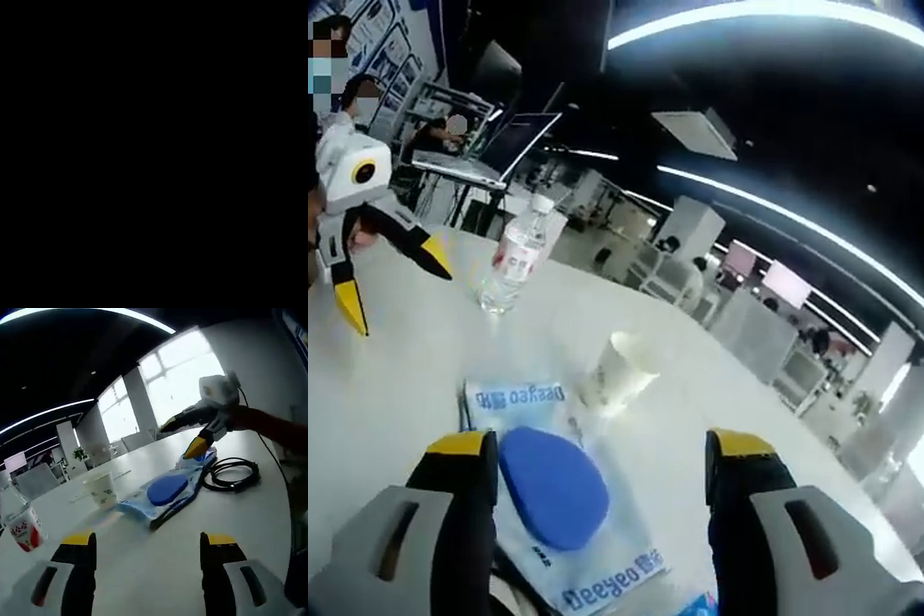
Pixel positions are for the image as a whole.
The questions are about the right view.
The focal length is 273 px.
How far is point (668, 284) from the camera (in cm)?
309.4
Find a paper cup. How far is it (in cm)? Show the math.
Position in the image: (620, 371)
Endpoints: (600, 358), (637, 395)
Size in pixels = √((637 − 600)² + (395 − 358)²) = 52 px
True size ≈ 5.6 cm
Distance from the camera = focal length × true size ÷ size in pixels = 273 × 5.6 ÷ 52 = 29.4 cm
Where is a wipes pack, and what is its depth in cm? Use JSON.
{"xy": [547, 481], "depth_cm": 17.3}
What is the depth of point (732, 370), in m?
0.767
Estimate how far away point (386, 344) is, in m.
0.210
